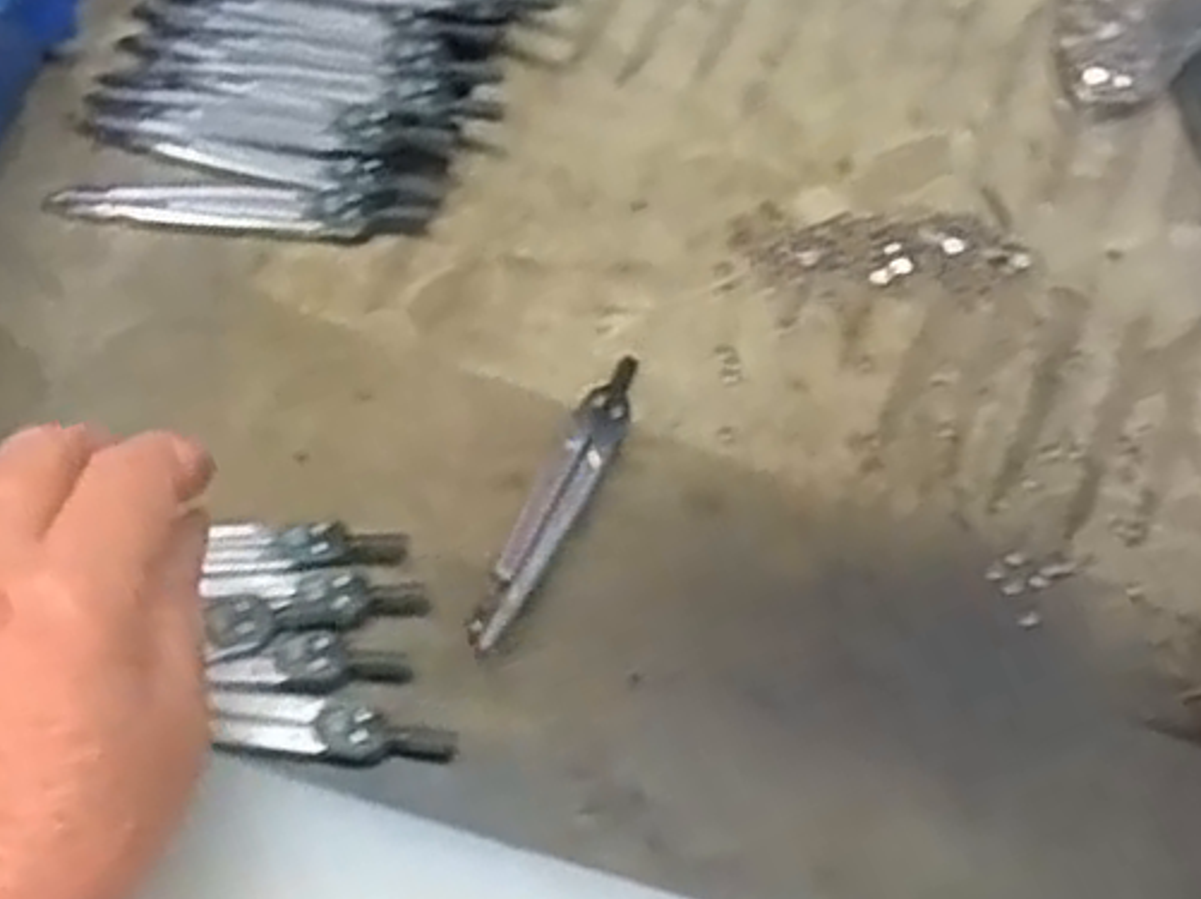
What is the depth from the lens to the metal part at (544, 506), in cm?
43.9
